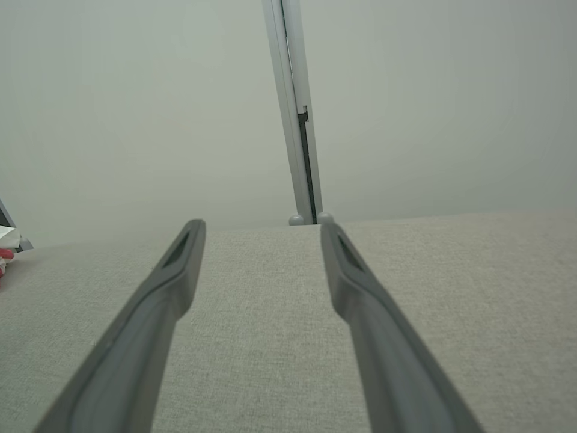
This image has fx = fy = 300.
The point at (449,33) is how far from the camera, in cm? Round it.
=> I'd estimate 53 cm.
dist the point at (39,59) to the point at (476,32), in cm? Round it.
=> 96 cm
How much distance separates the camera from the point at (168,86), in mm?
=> Roughly 648 mm.
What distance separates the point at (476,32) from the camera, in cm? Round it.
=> Depth: 53 cm.
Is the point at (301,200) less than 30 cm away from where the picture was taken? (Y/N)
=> N
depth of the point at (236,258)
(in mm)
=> The camera is 384 mm from the point at (236,258).
